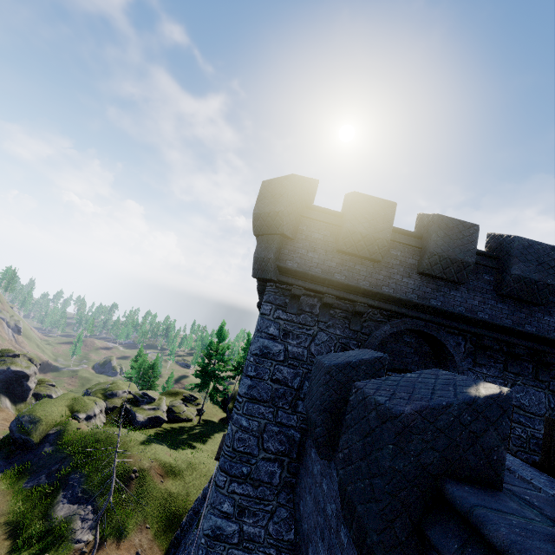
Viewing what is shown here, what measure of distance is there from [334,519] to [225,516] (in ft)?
14.7

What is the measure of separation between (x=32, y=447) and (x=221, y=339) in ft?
60.9

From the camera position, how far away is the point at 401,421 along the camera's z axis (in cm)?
281

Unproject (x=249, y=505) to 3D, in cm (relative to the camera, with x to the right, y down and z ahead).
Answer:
(-78, 631, 770)

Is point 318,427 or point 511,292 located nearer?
point 318,427

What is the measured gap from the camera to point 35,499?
1683 centimetres

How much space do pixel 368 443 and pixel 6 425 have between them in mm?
41933

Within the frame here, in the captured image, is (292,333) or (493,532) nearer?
(493,532)

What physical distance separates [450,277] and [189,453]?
24752 mm

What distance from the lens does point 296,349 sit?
839cm

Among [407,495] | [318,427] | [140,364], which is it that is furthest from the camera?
[140,364]

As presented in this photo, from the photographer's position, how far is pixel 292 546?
24.9 feet

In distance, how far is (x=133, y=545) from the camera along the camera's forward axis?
15164 millimetres

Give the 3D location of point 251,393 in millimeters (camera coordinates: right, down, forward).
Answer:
(-776, 3396, 8141)

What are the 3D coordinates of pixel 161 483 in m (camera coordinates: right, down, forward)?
(-7.94, 14.12, 19.03)

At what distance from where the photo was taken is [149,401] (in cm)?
3247

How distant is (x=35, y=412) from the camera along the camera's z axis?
23078 mm

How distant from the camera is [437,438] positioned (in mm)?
2803

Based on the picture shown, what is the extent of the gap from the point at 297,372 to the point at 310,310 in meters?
1.91

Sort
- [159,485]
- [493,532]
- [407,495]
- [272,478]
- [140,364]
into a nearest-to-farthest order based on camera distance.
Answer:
[493,532], [407,495], [272,478], [159,485], [140,364]

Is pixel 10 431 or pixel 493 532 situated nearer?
pixel 493 532

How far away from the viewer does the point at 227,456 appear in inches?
312

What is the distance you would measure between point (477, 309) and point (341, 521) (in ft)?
23.0
